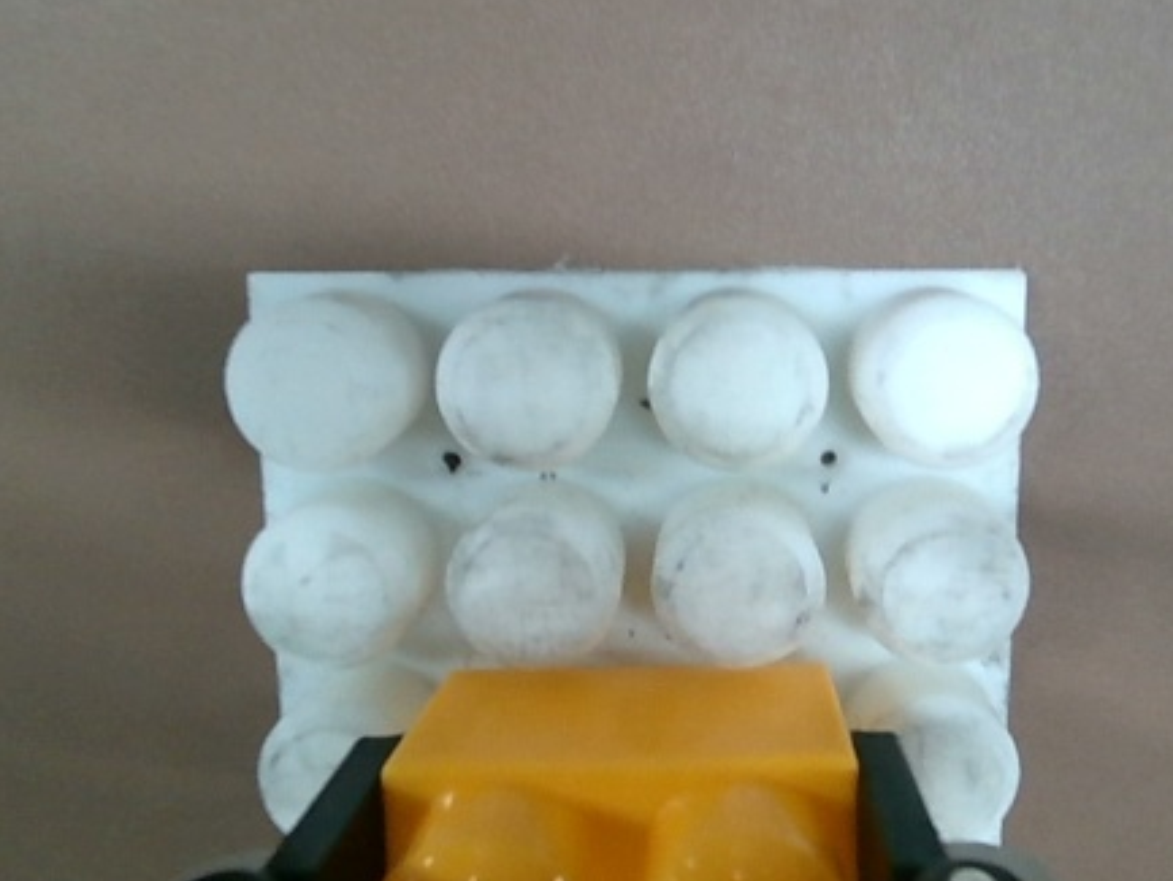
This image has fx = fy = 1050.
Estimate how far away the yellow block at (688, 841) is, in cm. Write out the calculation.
Physical span ≈ 6.0 cm
Edge pixels: (388, 841), (851, 841)
Span in pixels = 851 - 388 = 463 px
Distance = focal length × physical span / span in pixels = 1050 × 6.0 / 463 = 13.6 cm
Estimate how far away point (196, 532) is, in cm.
18.2
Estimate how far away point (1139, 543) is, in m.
0.18
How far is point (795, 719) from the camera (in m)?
0.15
